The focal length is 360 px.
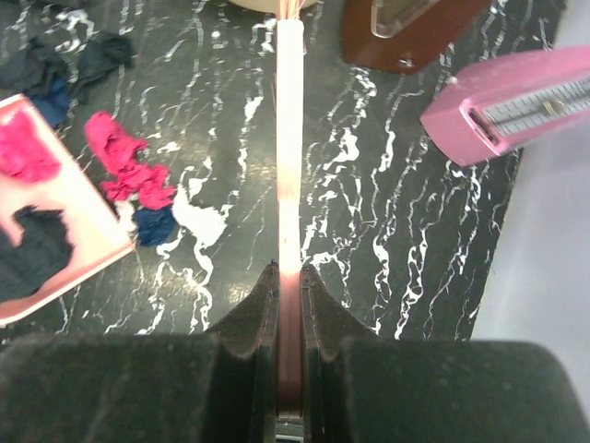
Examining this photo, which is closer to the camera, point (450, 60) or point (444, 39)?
point (444, 39)

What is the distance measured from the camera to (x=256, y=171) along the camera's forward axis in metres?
0.42

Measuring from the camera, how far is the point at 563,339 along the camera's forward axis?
0.42 m

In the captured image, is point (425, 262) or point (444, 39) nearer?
point (444, 39)

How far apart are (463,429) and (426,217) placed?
0.48 metres

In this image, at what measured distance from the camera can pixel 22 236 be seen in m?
0.28

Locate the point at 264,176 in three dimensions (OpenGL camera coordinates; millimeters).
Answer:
(-36, 56, -420)

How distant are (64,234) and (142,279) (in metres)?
0.12

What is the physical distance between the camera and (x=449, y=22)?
0.34 m

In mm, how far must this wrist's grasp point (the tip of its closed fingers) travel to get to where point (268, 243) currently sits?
282

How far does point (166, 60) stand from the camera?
38.1cm

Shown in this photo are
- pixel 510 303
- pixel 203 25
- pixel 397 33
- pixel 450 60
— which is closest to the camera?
pixel 397 33

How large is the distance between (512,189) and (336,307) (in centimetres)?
51.5

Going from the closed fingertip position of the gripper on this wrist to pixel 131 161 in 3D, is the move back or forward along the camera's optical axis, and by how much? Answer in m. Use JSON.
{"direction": "forward", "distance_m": 0.205}

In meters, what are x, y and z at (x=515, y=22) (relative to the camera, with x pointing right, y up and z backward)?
(0.301, 0.277, -0.488)

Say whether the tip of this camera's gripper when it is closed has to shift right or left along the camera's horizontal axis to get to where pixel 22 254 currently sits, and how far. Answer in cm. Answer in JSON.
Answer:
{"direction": "left", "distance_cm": 20.7}

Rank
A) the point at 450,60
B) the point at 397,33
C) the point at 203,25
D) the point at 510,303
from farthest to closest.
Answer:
the point at 510,303 → the point at 450,60 → the point at 203,25 → the point at 397,33

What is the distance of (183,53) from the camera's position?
385 mm

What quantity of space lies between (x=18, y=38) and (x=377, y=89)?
38.2 centimetres

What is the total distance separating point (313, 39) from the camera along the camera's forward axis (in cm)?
41.9

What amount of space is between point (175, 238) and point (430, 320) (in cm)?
35.4

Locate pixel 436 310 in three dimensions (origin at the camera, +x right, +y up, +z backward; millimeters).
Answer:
(196, -118, -500)

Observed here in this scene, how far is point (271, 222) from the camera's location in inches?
16.84

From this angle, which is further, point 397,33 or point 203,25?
point 203,25

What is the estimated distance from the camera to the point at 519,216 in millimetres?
517

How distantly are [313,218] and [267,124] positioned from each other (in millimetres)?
123

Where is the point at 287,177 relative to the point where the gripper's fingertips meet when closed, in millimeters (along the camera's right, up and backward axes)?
(-2, 38, 12)
